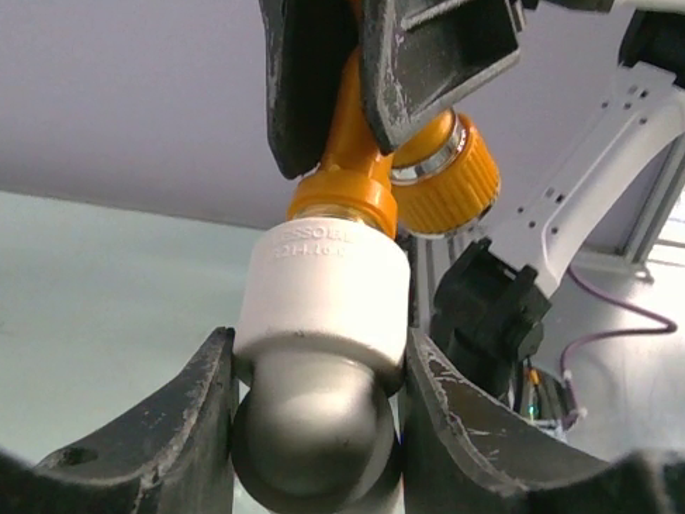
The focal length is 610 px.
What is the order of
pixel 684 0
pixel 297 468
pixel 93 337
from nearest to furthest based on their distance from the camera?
pixel 297 468 < pixel 684 0 < pixel 93 337

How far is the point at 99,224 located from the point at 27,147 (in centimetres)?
19.3

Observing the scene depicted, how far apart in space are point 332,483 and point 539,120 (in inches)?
28.44

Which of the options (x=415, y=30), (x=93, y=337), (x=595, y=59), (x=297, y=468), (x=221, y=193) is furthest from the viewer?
(x=221, y=193)

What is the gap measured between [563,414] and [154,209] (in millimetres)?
604

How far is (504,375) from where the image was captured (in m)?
0.519

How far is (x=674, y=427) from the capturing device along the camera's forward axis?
57.6 cm

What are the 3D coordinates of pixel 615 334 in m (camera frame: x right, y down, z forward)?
(0.308, 0.088, 0.682)

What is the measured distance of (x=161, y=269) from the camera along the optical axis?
685 millimetres

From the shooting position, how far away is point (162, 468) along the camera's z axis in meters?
0.067

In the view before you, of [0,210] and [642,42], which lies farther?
[0,210]

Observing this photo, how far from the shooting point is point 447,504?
77mm

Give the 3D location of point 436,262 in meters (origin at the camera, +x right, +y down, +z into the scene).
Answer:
(0.118, 0.008, 0.759)

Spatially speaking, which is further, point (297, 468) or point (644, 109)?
point (644, 109)

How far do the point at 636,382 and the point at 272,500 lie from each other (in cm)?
60.4

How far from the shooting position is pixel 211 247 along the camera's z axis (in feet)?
2.404

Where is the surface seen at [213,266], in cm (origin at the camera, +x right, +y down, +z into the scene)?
(-15.0, 1.2, 70.0)

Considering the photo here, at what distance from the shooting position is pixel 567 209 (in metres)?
0.481

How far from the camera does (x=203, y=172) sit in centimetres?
83.1

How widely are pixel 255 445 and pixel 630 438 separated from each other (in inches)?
21.37

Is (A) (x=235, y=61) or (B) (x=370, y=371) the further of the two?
(A) (x=235, y=61)

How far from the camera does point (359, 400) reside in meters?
0.115

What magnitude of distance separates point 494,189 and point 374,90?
2.74 inches
